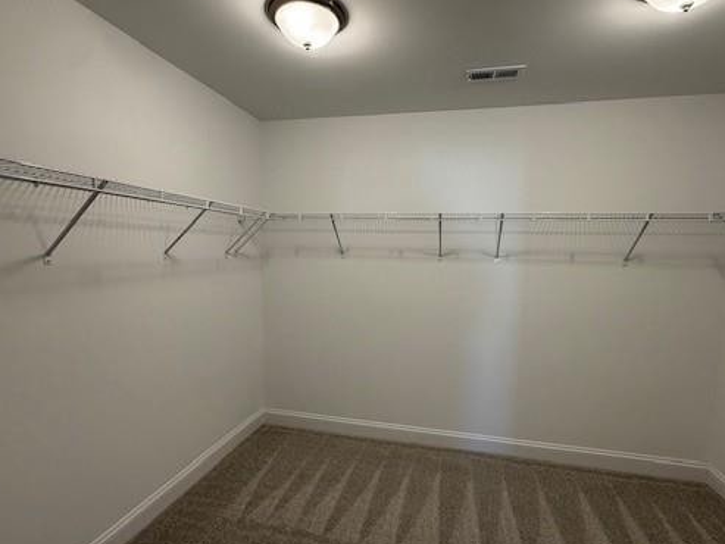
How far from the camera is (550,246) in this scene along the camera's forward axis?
2.35m

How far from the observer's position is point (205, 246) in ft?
7.56

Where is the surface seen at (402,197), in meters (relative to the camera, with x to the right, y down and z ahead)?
(0.29, -0.52, 2.59)

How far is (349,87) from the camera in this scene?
220cm

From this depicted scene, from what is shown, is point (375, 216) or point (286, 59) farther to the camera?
point (375, 216)

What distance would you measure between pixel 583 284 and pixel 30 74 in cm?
289

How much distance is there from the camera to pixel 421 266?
8.50 feet

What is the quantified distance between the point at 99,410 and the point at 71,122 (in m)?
1.22

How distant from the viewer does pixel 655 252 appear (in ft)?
7.20

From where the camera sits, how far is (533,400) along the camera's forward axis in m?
2.43

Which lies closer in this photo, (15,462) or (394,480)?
(15,462)

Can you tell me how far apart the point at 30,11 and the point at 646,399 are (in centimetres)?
357

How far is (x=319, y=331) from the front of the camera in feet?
9.26

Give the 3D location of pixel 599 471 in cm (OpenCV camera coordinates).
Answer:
(156, 131, 231)

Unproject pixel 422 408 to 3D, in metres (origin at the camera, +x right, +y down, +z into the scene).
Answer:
(0.45, 1.00, 2.65)

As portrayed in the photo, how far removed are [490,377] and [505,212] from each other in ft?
3.70

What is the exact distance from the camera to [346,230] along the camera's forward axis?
8.90 ft

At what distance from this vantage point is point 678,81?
6.39 feet

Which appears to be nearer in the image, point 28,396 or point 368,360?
point 28,396

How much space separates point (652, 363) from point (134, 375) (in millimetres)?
2969

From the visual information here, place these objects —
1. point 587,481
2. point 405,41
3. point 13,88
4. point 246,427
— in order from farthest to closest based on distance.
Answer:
point 246,427 → point 587,481 → point 405,41 → point 13,88

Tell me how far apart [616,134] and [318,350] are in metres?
2.48

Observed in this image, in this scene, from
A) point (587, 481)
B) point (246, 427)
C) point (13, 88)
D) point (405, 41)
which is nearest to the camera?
point (13, 88)
